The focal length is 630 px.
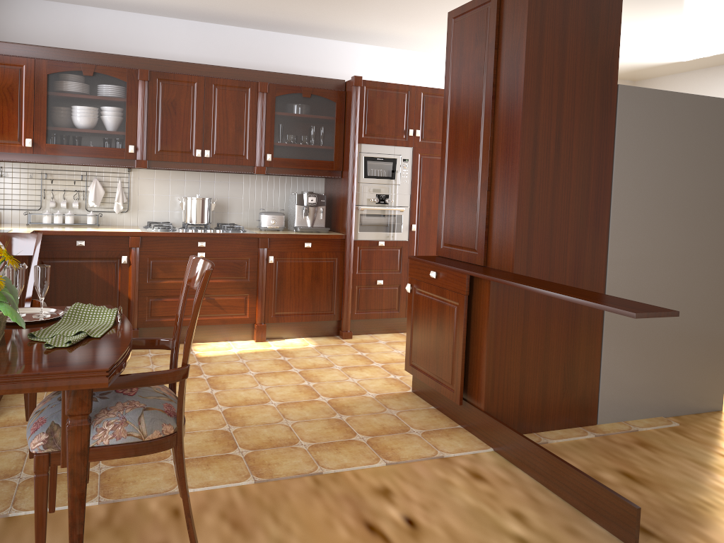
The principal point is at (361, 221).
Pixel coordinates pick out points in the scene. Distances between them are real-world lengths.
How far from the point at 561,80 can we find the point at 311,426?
2.07m

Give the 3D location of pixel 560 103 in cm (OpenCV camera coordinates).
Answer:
(96, -57, 302)

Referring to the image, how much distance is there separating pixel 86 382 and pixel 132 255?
10.3 feet

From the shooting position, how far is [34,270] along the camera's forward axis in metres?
1.78

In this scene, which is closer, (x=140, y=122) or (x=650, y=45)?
(x=140, y=122)

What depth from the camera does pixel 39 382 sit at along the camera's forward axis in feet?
4.23

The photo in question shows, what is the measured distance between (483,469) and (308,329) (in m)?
2.39

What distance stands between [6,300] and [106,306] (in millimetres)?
504

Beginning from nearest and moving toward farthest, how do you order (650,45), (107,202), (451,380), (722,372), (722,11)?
(451,380), (722,372), (722,11), (107,202), (650,45)

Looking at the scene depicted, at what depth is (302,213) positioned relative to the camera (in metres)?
4.99

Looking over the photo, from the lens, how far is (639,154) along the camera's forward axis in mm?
3232

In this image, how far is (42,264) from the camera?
413cm

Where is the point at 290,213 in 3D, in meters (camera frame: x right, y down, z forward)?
(-0.58, -0.07, 5.09)

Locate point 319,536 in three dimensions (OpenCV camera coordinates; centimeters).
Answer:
(-14, 106, 210)

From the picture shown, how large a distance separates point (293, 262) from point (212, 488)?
8.09ft

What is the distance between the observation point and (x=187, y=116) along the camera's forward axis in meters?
4.52

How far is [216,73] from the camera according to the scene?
181 inches

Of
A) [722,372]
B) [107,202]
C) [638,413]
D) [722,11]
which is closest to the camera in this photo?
[638,413]

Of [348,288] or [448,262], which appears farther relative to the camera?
[348,288]

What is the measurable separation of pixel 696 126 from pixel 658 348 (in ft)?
3.98

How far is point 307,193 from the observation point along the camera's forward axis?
16.4 ft

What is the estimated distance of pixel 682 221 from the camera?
3371 mm

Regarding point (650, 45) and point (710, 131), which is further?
point (650, 45)
